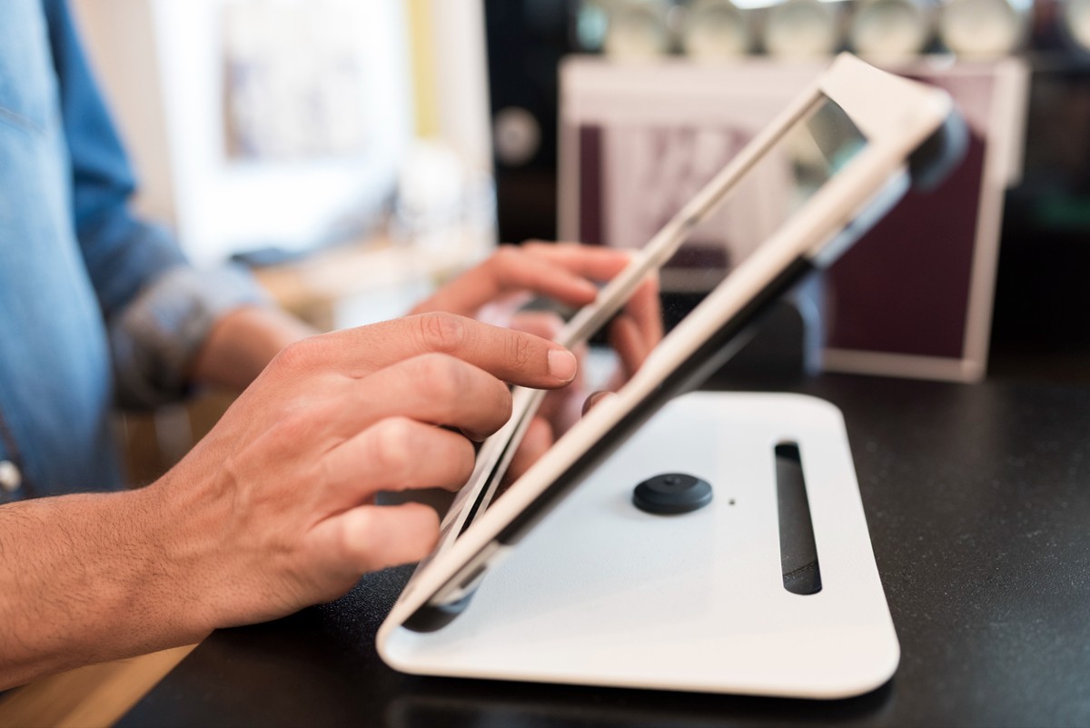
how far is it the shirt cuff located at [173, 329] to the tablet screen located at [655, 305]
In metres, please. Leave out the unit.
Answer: 0.371
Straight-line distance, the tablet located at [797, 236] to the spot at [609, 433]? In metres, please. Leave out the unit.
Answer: 0.073
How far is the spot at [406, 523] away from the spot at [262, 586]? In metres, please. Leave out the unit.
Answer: 0.056
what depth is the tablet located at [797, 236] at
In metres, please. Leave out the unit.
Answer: 0.315
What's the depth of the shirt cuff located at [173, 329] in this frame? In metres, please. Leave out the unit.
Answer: 0.726
